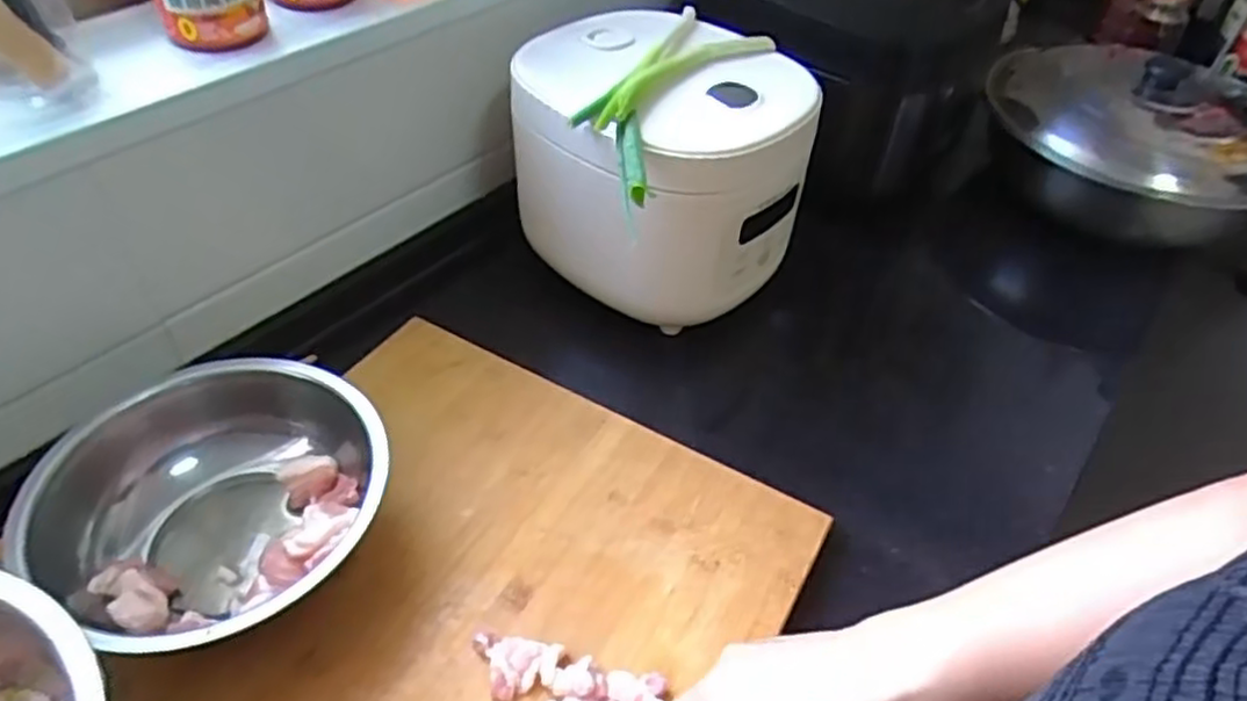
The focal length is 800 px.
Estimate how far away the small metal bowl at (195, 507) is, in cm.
50.4
